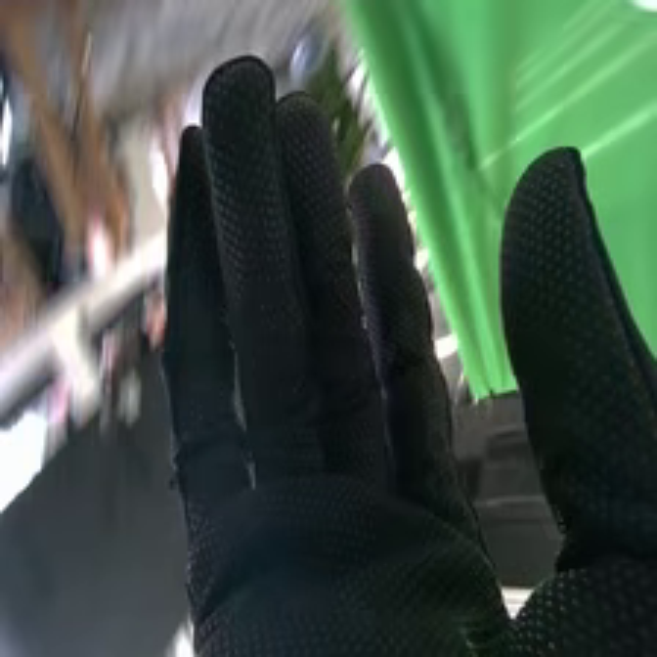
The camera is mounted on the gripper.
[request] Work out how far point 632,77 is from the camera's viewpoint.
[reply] 1.038 meters
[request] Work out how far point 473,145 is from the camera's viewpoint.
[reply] 1.340 meters
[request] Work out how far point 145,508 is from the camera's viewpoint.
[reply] 0.726 meters
